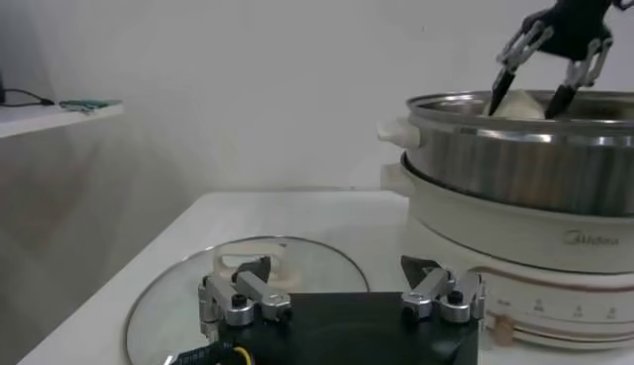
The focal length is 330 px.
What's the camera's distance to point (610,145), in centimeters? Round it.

24 centimeters.

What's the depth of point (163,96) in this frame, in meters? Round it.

0.68 meters.

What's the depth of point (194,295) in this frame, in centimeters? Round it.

41 centimeters.

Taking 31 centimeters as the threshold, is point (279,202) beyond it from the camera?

Yes.

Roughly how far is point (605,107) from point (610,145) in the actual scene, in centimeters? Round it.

26 centimeters.

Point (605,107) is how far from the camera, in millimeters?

423 millimeters.

